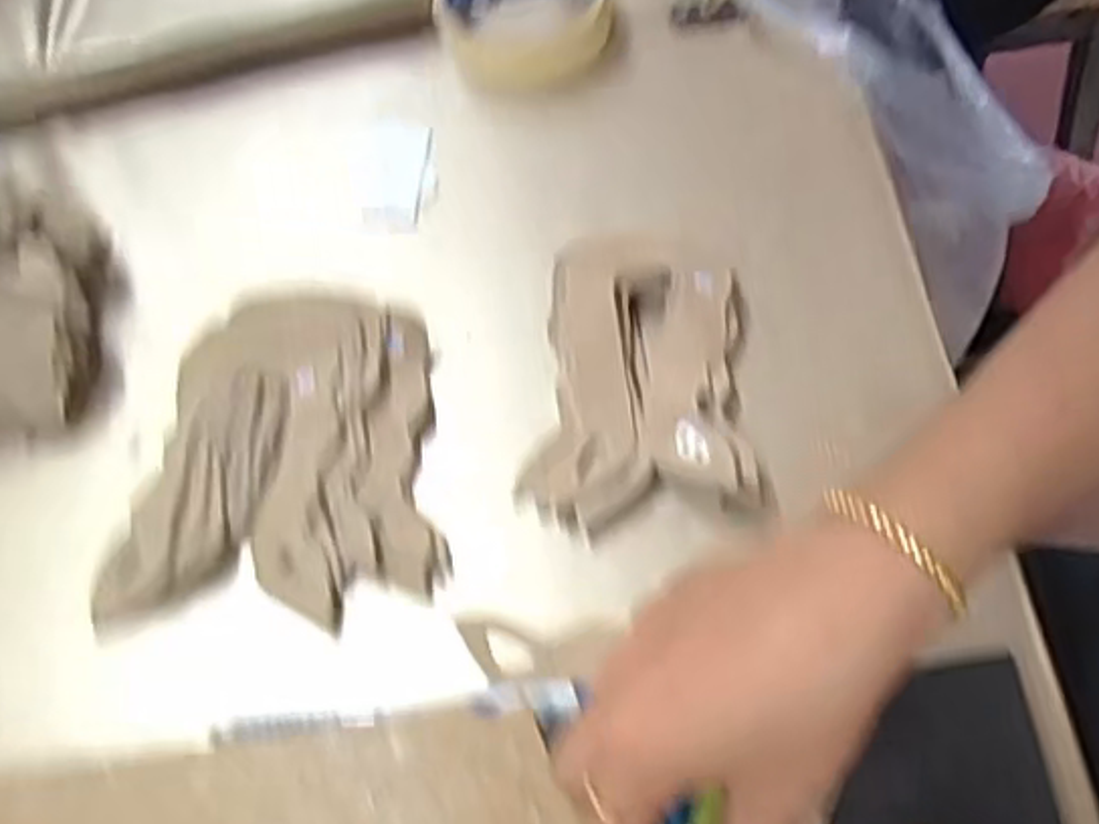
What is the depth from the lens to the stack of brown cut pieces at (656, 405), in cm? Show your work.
Edges: (594, 237), (594, 540)
Actual size parallel to the image plane ~ 12.4 cm
Size in the image = 540 - 237 = 303 px
Focal length ~ 1150 px
Depth = focal length * actual size / size in the image = 1150 * 12.4 / 303 = 47.1 cm
